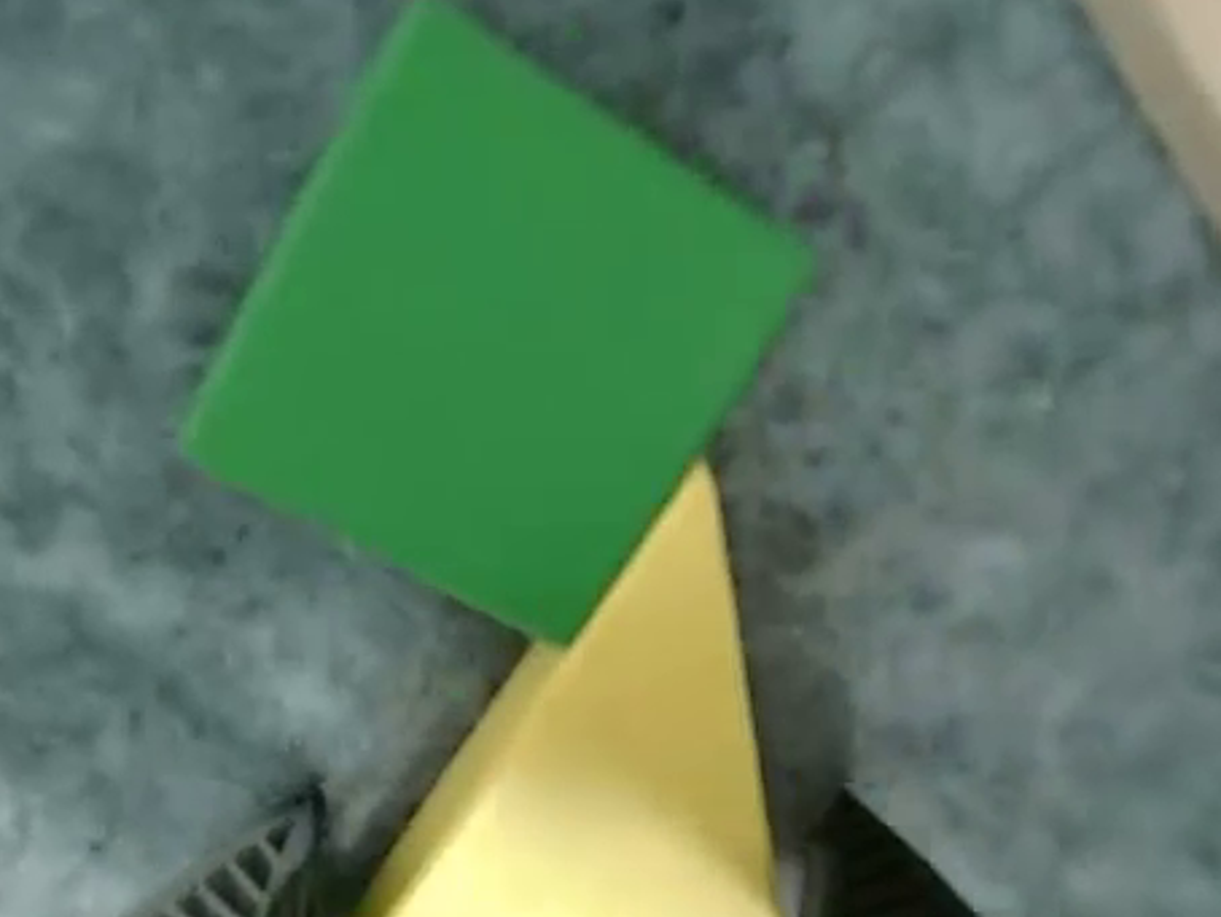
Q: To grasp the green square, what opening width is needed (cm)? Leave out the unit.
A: 3.2
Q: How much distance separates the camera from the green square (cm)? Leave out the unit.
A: 8.1
